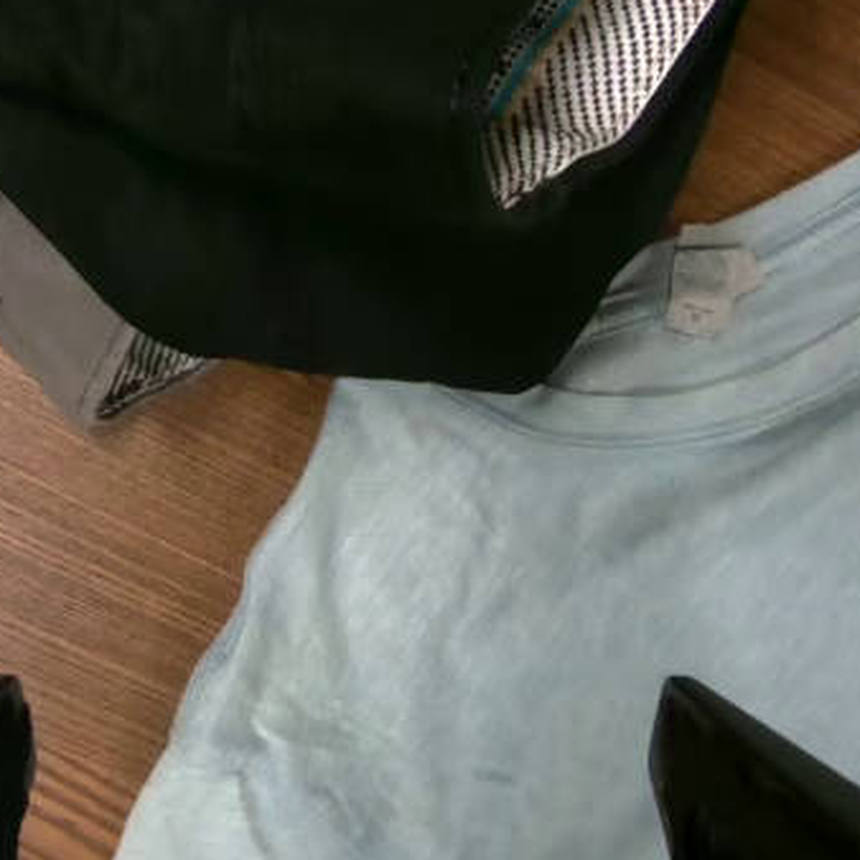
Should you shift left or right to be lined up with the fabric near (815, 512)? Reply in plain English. Aligning the TCP with the fabric near (815, 512) requires a shift to the right.
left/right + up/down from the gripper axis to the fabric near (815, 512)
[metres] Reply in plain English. To line the gripper up with the fabric near (815, 512) in its own frame, it should move 0.137 m to the right and 0.056 m down.
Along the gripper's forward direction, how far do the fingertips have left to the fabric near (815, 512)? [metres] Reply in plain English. Counting only the direction the gripper points, the fabric near (815, 512) is ahead of the jaw tips by 0.135 m.
